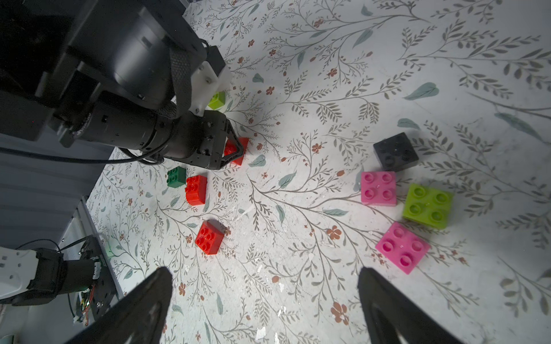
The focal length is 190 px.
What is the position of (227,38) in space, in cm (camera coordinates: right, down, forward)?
(-9.6, -29.4, 46.7)

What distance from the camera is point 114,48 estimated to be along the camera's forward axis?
13.9 centimetres

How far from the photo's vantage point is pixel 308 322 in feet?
0.708

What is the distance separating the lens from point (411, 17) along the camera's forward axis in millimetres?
253

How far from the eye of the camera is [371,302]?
0.279 feet

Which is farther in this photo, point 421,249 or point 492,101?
point 492,101

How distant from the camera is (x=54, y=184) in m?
0.571

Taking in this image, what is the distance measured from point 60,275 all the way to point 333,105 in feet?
1.993

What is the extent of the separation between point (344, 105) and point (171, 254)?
1.234 ft

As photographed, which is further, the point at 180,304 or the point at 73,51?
the point at 180,304

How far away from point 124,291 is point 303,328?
0.384 m

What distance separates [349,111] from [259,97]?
0.542 feet

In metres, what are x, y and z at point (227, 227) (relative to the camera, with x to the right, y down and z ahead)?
(-0.063, 0.087, 0.309)

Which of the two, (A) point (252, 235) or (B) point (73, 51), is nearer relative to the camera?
(B) point (73, 51)

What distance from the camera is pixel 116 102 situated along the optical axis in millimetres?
167

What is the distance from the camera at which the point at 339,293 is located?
209mm

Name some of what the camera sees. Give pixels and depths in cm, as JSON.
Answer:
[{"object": "black brick", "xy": [395, 152], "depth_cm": 20.3}, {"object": "pink brick", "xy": [379, 188], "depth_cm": 20.1}, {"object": "lime brick", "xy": [428, 205], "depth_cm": 17.7}]

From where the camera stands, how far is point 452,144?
0.195m
